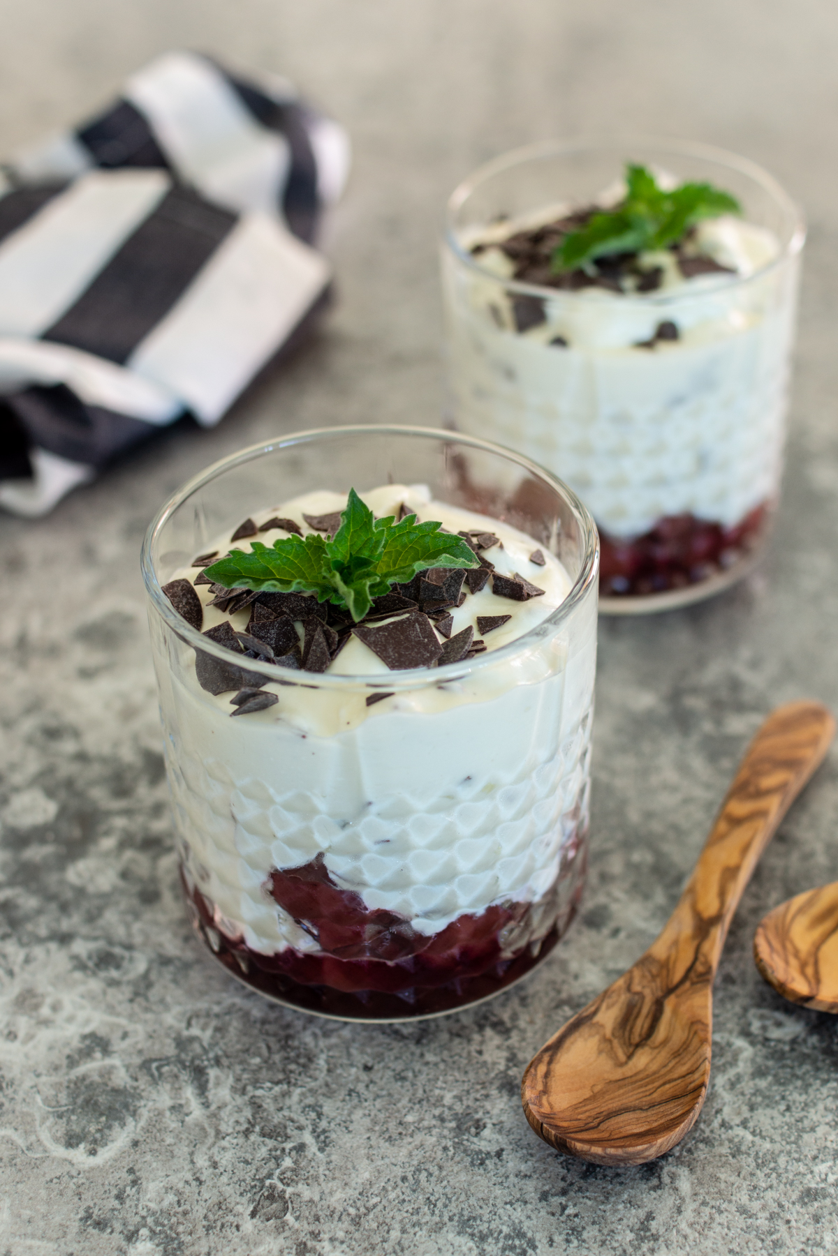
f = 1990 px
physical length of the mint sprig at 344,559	0.05 meters
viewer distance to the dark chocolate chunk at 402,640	0.36 meters
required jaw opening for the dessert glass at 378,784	0.08 meters
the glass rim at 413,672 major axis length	0.08 meters
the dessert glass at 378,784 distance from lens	0.35 meters
